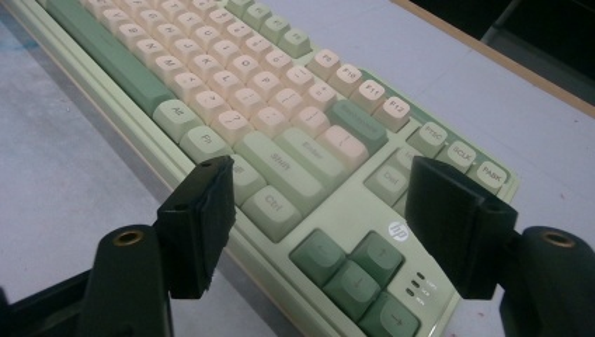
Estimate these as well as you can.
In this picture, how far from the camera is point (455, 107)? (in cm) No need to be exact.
28 cm.
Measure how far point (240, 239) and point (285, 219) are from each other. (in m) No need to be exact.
0.02 m.
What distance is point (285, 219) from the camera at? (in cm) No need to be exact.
13 cm.
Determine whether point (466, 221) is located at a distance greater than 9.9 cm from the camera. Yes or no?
No.
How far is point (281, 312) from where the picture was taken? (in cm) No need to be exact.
14 cm.
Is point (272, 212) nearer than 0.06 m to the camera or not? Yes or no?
No.
